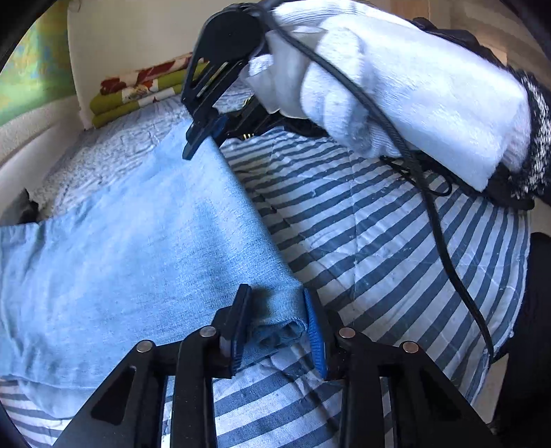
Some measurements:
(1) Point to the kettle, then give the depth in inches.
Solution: kettle not visible
(2) Depth reading at the blue-and-white striped quilt seen at (381, 233) (inches)? Digits only.
Solution: 6.1
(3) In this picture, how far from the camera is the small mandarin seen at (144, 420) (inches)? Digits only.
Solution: not in view
(4) Which is more close to camera, the surface at (120, 115) or the surface at (388, 209)?
Solution: surface at (388, 209)
